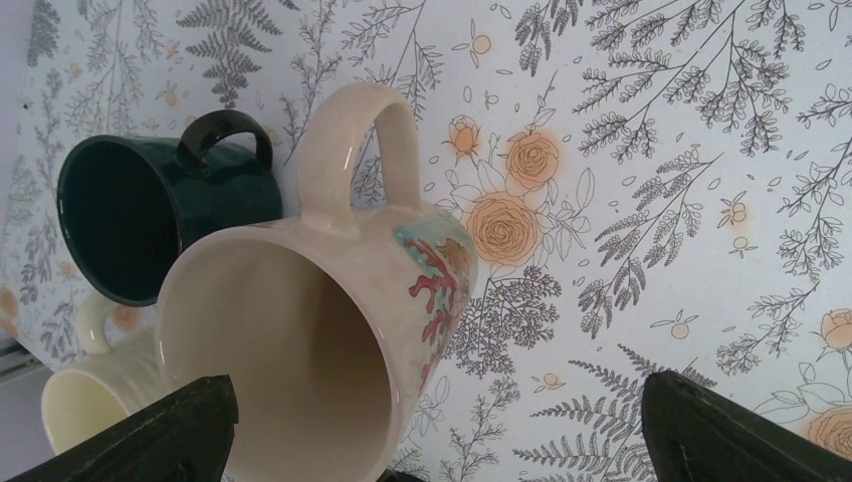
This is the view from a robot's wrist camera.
Held up as a printed transparency and seen from its reverse side, which side of the handle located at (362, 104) would the dark mug located at (152, 191) be on, left or right? right
Compared with the handle, which side edge of the frame is the dark mug located at (152, 191) closer to, right or left? left
Suppose you list the objects from nearest to farthest relative to the camera. Is the dark mug located at (152, 191) listed earlier than the handle? no
Suppose the gripper picks items starting from the bottom of the frame and working up. Which of the dark mug located at (152, 191) or the handle does it pick second? the handle
Using a heat-style depth colormap where near is light and far is dark, would the handle or the cream mug located at (311, 305) be the lighter patch? Answer the handle or the cream mug located at (311, 305). the handle
If you crop this photo from the bottom edge upward, is the cream mug located at (311, 305) the last of the two to be cut away, compared with the handle? no
